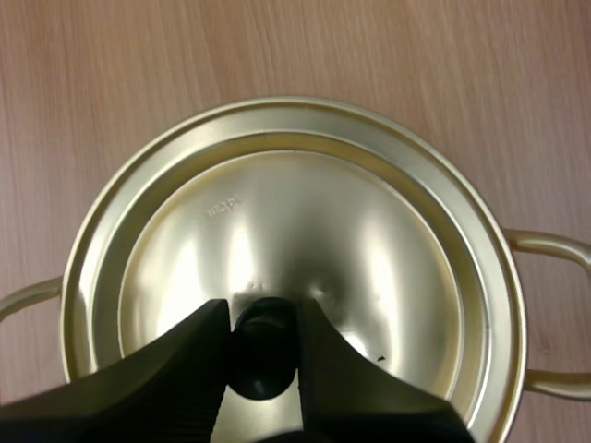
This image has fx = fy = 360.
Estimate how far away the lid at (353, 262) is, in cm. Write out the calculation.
Actual span ≈ 17.4 cm
Edge pixels: (85, 222), (518, 288)
Span in the image = √((518 − 85)² + (288 − 222)²) = 438 px
Depth = focal length × actual span / span in the image = 360 × 17.4 / 438 = 14.3 cm
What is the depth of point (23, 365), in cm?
22.7
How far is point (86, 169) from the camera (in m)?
0.222
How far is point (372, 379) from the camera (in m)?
0.065
